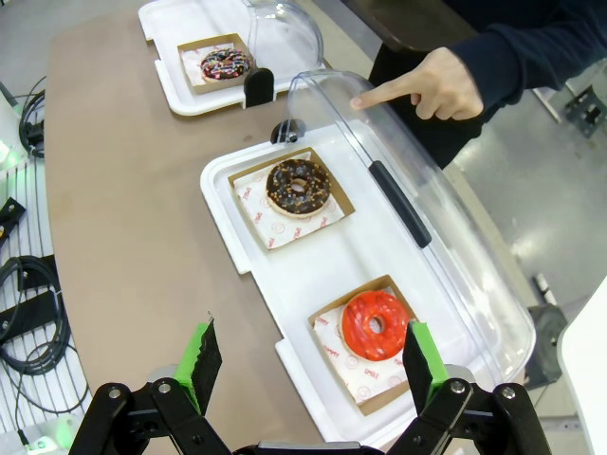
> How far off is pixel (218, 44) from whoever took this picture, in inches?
Approx. 24.2 inches.
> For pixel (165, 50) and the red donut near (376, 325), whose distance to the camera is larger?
Pixel (165, 50).
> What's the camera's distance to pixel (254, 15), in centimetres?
Approx. 43.9 centimetres.
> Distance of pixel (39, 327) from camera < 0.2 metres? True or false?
False.
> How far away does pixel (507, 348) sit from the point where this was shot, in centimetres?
Approx. 28.2 centimetres.
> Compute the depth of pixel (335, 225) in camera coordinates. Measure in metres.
Approx. 0.506 metres.
